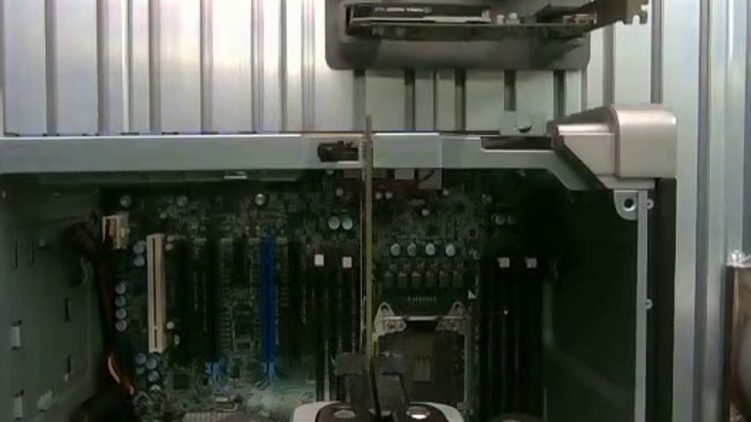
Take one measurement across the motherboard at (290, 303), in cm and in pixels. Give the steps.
Real size ≈ 32.2 cm
Edges: (114, 319), (541, 282)
Size in the image = √((541 - 114)² + (319 - 282)²) = 429 px
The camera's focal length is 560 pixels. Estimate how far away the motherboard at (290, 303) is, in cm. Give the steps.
Distance = focal length · real size / size in the image = 560 · 32.2 / 429 = 42.0 cm
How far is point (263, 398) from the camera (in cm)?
42.4
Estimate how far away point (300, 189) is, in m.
0.421
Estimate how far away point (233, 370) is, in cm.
42.2
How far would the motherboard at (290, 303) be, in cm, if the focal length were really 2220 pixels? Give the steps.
Distance = focal length · real size / size in the image = 2220 · 32.2 / 429 = 166.6 cm
